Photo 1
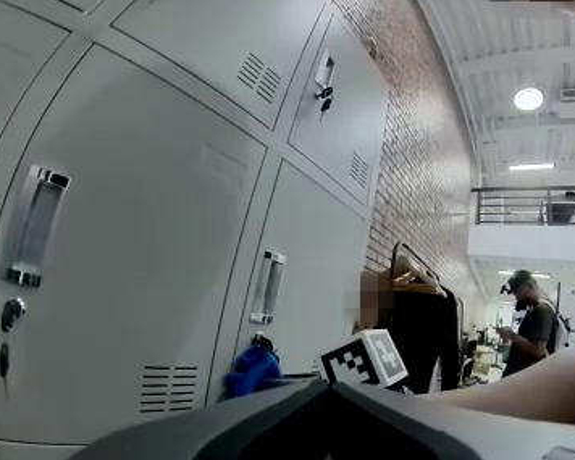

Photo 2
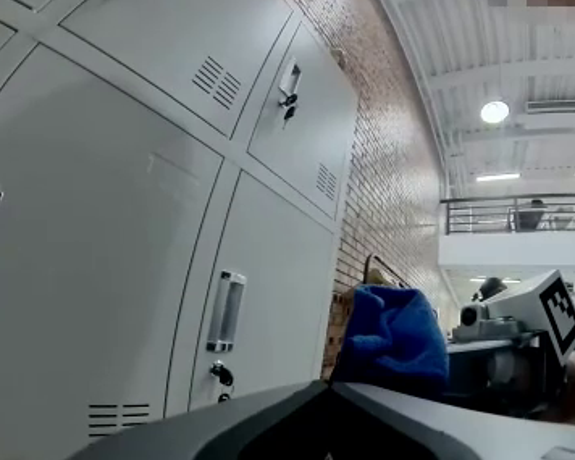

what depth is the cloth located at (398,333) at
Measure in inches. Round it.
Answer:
4 inches
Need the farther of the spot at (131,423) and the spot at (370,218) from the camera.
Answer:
The spot at (370,218)
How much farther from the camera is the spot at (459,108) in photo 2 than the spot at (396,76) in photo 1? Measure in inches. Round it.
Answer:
78 inches
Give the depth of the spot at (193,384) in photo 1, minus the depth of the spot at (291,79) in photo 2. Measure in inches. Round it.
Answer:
-8 inches
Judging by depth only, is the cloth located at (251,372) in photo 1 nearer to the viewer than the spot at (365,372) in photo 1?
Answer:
No
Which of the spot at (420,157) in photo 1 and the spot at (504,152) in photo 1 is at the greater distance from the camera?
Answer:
The spot at (504,152) in photo 1
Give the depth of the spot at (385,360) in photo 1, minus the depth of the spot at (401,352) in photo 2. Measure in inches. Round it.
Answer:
5 inches
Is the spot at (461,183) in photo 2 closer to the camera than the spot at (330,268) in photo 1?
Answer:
No
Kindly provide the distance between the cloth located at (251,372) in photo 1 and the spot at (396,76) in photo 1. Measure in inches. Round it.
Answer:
96 inches
